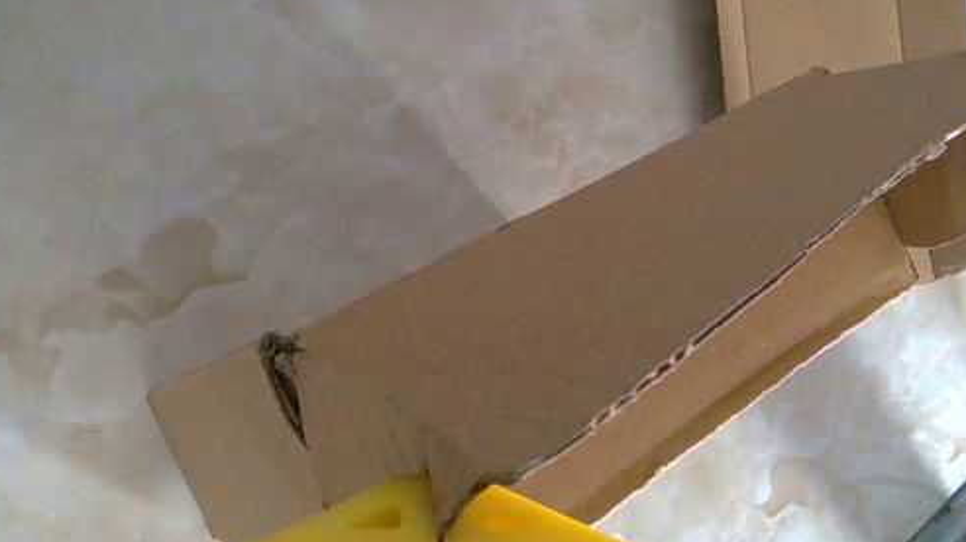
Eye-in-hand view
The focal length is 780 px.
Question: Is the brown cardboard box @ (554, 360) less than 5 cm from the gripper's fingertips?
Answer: yes

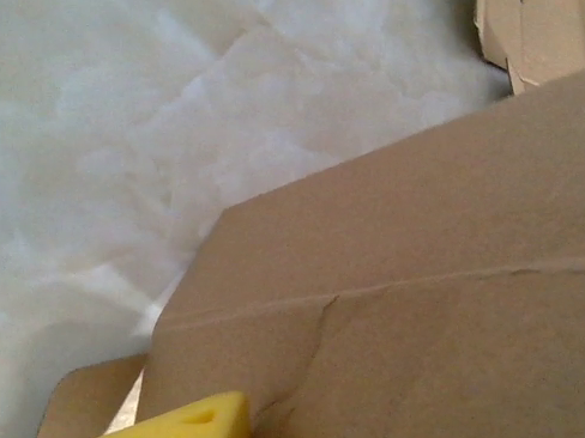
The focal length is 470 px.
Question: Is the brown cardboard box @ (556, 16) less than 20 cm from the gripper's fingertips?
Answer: no

